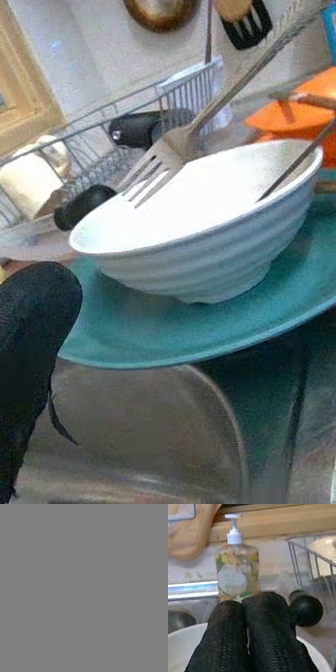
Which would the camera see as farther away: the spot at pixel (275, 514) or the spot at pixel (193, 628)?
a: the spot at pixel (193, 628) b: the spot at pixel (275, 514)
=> b
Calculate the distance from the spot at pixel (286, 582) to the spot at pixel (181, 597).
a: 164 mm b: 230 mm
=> b
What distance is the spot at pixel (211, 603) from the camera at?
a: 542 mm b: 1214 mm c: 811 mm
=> a
